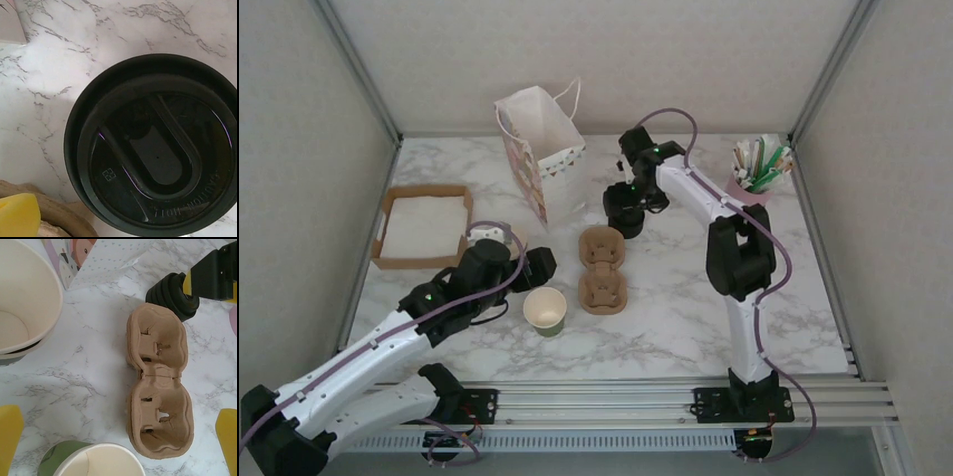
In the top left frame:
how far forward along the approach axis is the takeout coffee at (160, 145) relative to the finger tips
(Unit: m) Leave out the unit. 0.020
